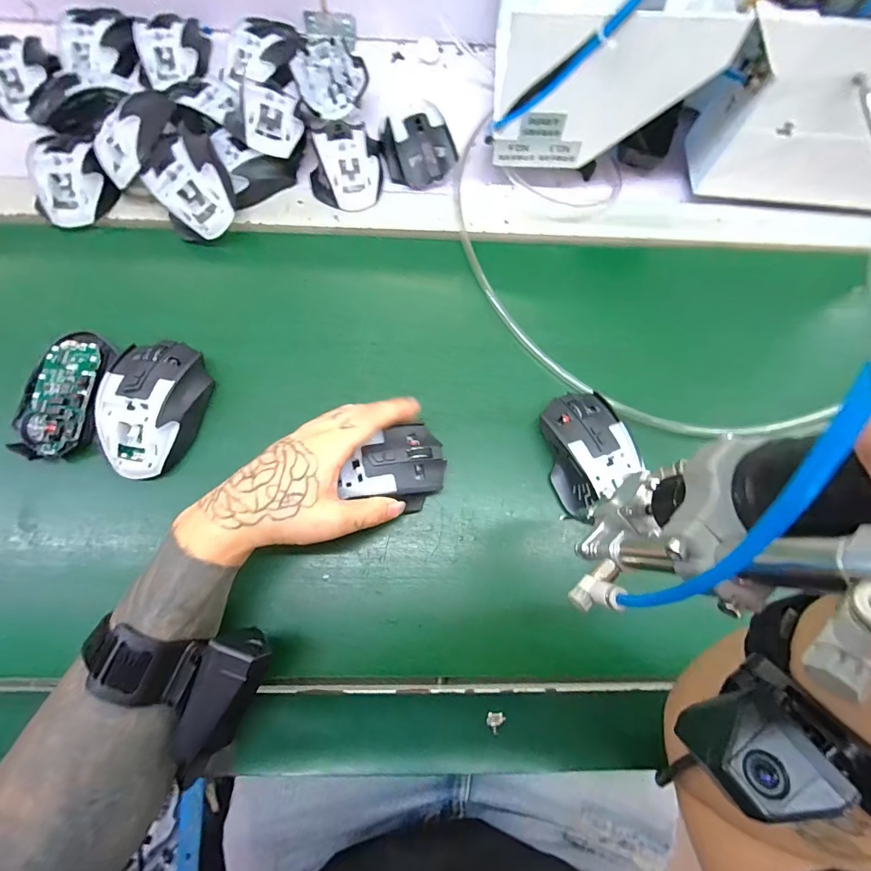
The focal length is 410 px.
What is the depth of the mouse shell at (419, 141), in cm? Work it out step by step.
Edges: (401, 109), (429, 188)
True size ~ 8.8 cm
Size in pixels = sqrt((429 - 401)**2 + (188 - 109)**2) = 84 px
Depth = focal length * true size / size in pixels = 410 * 8.8 / 84 = 43.0 cm
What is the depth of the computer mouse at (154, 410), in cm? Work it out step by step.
Edges: (155, 343), (155, 478)
True size ~ 11.2 cm
Size in pixels = 478 - 343 = 135 px
Depth = focal length * true size / size in pixels = 410 * 11.2 / 135 = 34.0 cm
